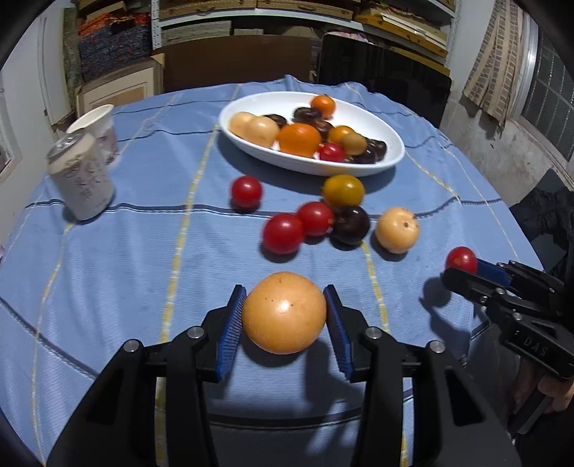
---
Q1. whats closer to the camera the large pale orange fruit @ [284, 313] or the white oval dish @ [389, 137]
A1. The large pale orange fruit.

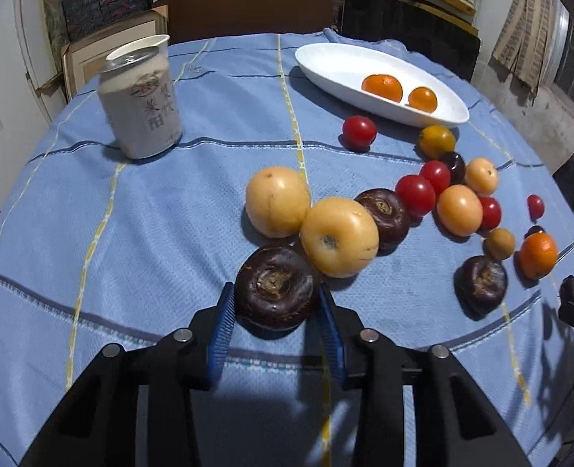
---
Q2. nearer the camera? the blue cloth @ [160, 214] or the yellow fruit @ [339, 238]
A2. The yellow fruit.

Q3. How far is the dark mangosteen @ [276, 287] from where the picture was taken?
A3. ~109 mm.

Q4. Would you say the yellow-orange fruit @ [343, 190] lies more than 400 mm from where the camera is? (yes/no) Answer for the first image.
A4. No.

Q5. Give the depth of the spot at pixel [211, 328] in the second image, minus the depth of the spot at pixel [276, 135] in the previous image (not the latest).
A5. -134 mm.

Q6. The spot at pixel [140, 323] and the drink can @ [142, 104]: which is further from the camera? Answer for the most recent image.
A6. The drink can @ [142, 104].

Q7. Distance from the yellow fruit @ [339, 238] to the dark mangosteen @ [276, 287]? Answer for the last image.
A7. ~38 mm.

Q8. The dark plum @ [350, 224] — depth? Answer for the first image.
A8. ~165 mm.

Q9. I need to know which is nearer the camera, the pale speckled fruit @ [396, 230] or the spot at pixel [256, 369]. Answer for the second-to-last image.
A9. The spot at pixel [256, 369].

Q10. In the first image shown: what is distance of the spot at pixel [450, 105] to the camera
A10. ~1068 mm.

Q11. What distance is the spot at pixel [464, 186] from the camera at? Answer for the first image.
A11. ~274 mm.

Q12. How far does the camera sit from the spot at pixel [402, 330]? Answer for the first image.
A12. ~138 mm.

